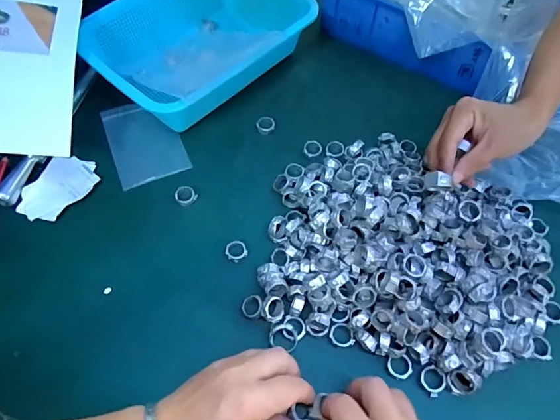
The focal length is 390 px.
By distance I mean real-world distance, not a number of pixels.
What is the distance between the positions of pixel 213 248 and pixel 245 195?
73mm

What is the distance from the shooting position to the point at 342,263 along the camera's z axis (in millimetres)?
374

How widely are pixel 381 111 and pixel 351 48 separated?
0.375ft

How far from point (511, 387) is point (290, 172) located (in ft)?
0.97

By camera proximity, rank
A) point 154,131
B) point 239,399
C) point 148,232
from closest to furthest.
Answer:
point 239,399
point 148,232
point 154,131

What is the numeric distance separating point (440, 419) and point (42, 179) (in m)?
0.47

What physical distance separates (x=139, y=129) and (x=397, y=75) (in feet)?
1.24

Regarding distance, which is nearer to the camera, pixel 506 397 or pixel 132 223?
pixel 506 397

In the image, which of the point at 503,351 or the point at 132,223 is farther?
the point at 132,223

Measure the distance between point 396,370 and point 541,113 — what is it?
0.28 m

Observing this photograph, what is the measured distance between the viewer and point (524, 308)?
0.35 meters

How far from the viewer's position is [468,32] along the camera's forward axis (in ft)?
1.42

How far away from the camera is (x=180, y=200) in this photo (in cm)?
42.9

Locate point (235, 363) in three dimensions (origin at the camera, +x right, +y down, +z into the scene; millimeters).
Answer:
(-33, 115, 293)

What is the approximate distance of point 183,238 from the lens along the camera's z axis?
41.4cm

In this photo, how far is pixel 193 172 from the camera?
0.45m

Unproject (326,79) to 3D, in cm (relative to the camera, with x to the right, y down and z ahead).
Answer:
(6.7, -18.6, 55.5)

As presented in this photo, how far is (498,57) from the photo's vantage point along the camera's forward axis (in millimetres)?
437

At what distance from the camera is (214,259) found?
403 mm

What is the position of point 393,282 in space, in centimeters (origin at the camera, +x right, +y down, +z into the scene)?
(9.9, 6.4, 34.0)

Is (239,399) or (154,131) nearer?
(239,399)

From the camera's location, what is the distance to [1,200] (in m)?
0.41

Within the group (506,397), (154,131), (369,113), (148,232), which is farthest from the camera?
(369,113)
